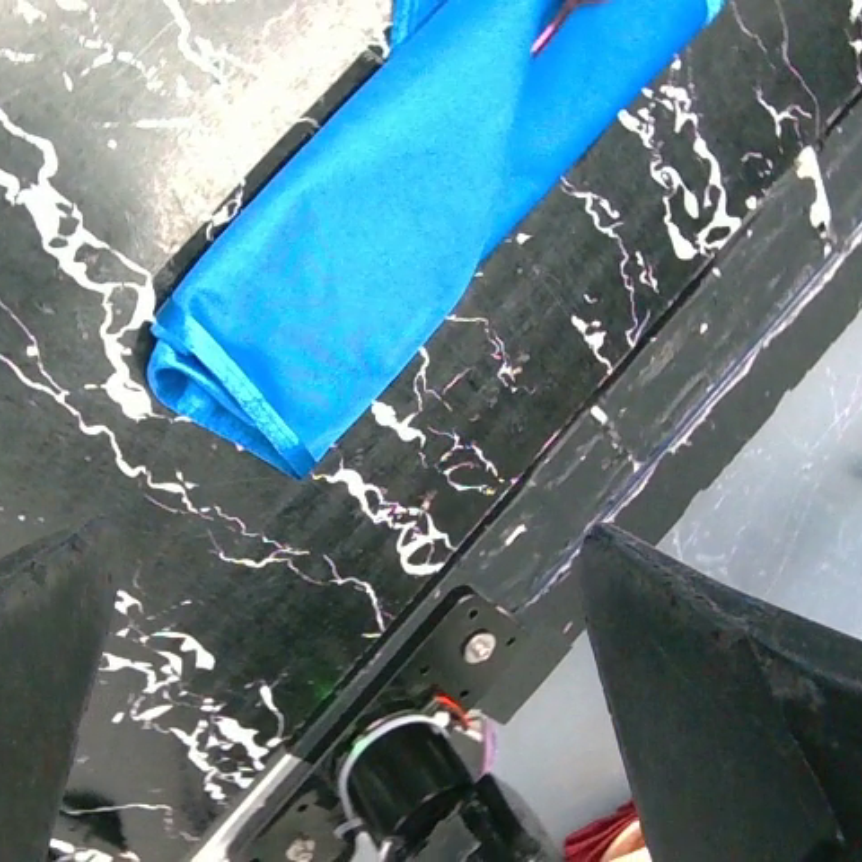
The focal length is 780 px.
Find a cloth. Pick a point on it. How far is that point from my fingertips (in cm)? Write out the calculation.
Where the fingertips would meet: at (345, 531), depth: about 14.9 cm
Cloth: at (300, 315), depth: about 28.4 cm
Forward = object depth - fingertip depth = 28.4 - 14.9 = 13.5 cm
Right of the fingertips: about -1.8 cm
Down from the fingertips: about -6.3 cm
Distance = sqrt(forward^2 + right^2 + down^2) = sqrt(13.5^2 + (-1.8)^2 + (-6.3)^2) = 15.0 cm
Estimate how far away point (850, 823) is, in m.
0.068
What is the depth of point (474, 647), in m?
0.439
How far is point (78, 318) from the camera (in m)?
0.270
